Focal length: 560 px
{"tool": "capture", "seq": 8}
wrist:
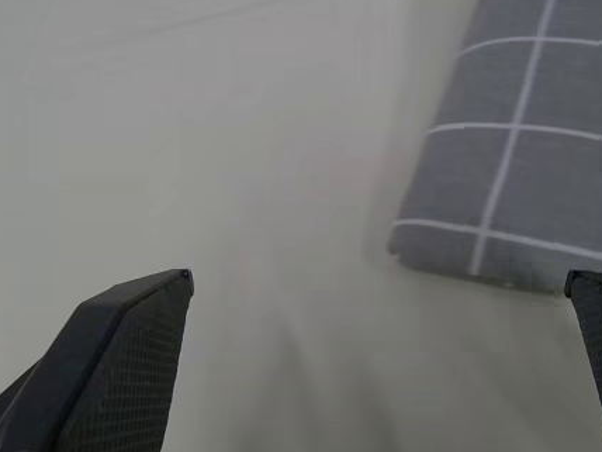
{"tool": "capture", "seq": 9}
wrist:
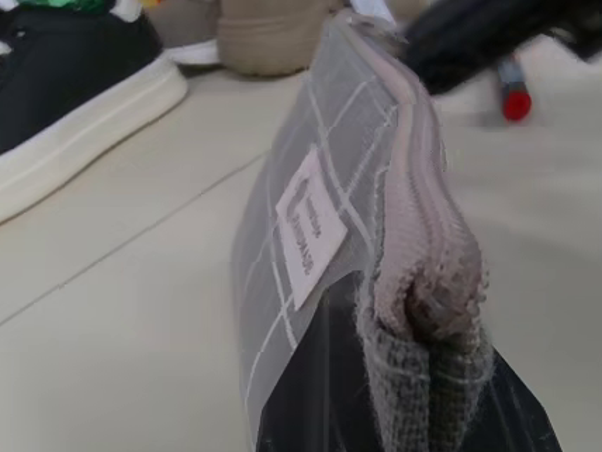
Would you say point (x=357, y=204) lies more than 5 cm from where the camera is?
Yes.
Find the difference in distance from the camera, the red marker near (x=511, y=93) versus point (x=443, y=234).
25.3 cm.
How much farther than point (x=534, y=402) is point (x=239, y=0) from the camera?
37.4 cm.
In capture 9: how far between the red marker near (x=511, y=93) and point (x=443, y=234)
28.4 cm.
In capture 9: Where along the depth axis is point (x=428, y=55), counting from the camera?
20.1 cm.
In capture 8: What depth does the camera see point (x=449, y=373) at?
13.4 cm.
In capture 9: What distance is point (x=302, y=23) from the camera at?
44.8 cm.
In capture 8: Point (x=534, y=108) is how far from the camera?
17.4 cm.
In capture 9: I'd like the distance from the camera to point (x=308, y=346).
7.2 cm.
